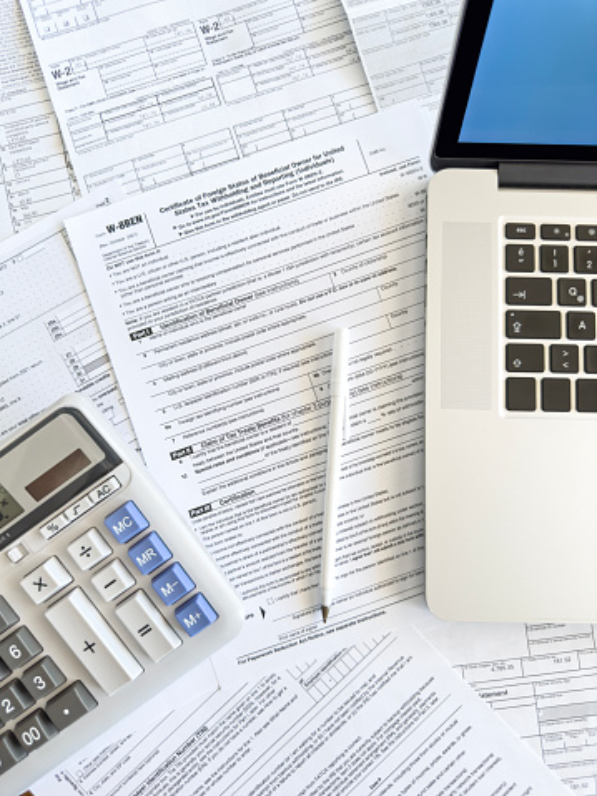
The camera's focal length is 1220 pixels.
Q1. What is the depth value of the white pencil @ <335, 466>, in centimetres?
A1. approximately 67.0 centimetres

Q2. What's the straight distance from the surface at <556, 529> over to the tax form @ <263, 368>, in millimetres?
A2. approximately 183 millimetres

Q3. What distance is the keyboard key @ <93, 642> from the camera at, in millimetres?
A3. approximately 611 millimetres

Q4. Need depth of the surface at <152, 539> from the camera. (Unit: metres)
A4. approximately 0.611 metres

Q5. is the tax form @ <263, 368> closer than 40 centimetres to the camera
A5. no

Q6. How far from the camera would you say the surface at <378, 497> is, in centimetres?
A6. approximately 67.6 centimetres

